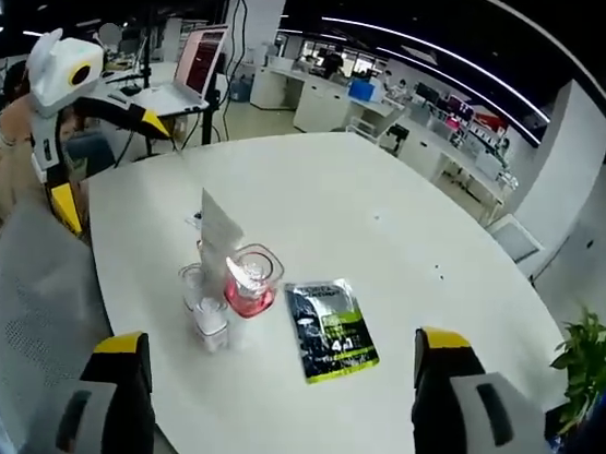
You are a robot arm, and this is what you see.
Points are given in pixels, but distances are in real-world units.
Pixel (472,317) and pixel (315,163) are six hundred twenty-seven millimetres apart.
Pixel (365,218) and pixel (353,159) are three hundred fifty-five millimetres apart.
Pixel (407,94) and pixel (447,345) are five thousand five hundred twenty-six millimetres apart.
